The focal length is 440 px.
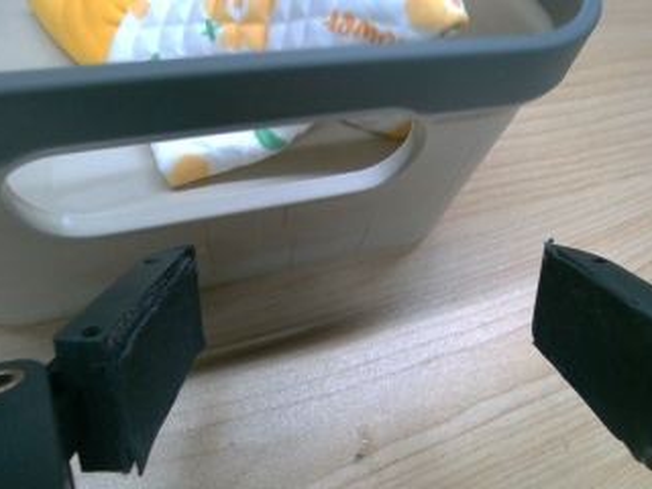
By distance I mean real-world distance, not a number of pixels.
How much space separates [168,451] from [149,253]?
0.055 m

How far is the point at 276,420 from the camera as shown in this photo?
129mm

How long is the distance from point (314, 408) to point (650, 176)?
19.8cm

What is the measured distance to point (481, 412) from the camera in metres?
0.139

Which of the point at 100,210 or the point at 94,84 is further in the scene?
the point at 100,210

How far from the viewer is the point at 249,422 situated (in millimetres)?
127

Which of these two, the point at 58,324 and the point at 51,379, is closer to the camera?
the point at 51,379

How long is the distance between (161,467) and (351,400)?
0.056 m

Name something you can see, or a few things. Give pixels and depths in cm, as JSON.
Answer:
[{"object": "bin", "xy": [227, 216], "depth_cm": 10.9}, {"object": "cloth", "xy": [239, 27], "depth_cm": 15.5}]

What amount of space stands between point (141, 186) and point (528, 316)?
0.151 m

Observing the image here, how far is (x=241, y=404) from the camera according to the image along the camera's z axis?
0.130 m

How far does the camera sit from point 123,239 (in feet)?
0.344

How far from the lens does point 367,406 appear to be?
0.442 ft

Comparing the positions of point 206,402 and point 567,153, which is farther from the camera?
point 567,153

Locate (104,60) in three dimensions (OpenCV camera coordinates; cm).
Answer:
(-8.7, -7.3, 17.3)

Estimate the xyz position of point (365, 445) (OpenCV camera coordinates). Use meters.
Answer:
(0.012, 0.059, 0.129)

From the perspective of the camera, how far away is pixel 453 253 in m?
0.171

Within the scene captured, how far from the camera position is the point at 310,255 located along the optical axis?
14.7 centimetres
